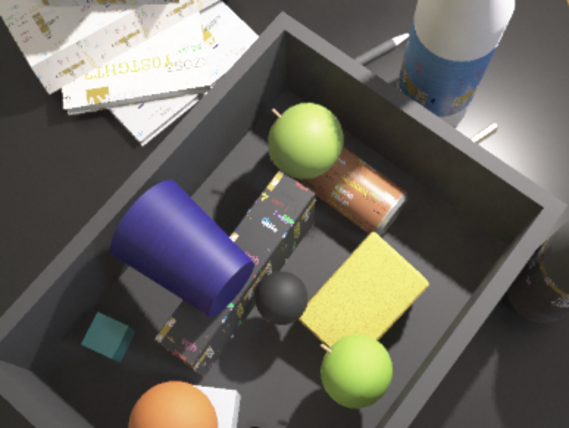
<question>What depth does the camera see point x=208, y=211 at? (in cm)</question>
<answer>76.1 cm</answer>
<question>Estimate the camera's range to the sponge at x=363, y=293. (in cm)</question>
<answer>67.6 cm</answer>
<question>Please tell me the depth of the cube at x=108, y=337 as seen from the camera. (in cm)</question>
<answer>69.3 cm</answer>
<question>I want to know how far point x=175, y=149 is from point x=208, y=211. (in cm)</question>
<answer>11.9 cm</answer>
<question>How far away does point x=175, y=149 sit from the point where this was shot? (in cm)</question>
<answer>65.5 cm</answer>
